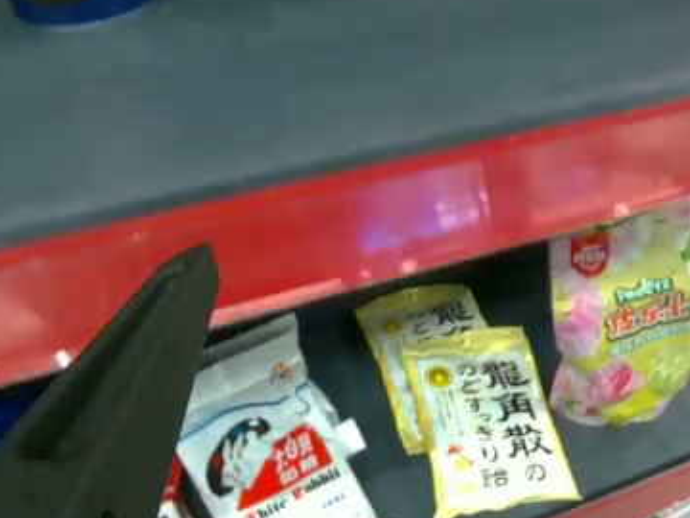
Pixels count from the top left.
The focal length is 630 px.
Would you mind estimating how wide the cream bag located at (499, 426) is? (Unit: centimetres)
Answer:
Best guess: 12.0 centimetres.
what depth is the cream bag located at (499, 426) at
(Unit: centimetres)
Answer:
Roughly 57.9 centimetres.
